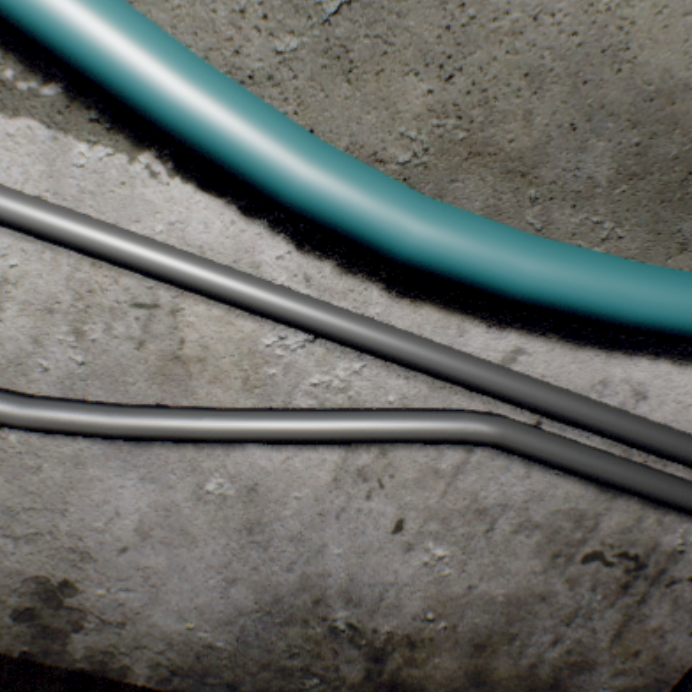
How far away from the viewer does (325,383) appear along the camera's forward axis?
115cm

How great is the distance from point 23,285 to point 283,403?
54 centimetres

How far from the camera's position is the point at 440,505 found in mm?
1298

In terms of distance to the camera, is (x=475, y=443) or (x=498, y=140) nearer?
(x=498, y=140)

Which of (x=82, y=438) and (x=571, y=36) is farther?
(x=82, y=438)

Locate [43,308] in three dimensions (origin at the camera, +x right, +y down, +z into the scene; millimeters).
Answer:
(-569, -75, 1060)

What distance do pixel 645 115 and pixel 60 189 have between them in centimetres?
100

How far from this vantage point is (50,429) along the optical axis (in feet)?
3.46

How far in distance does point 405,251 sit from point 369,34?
0.35m

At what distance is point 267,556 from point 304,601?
16 cm

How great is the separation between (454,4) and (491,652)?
1.48 m

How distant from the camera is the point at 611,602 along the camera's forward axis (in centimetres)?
145

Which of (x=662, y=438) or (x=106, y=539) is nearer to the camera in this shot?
(x=662, y=438)

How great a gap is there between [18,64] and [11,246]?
12.3 inches

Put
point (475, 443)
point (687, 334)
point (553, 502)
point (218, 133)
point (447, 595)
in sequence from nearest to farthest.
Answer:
point (218, 133) → point (687, 334) → point (475, 443) → point (553, 502) → point (447, 595)

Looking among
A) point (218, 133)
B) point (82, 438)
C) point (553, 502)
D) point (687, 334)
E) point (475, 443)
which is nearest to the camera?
point (218, 133)

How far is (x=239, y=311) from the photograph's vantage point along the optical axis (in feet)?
3.52

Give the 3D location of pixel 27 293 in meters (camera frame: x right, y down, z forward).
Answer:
(-0.59, -0.10, 1.05)

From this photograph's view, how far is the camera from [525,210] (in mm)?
995

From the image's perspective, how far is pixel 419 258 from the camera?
34.2 inches

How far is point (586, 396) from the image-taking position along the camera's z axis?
112 centimetres

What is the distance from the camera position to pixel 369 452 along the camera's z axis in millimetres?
1228

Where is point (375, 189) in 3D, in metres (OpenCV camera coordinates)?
(0.04, -0.24, 0.83)
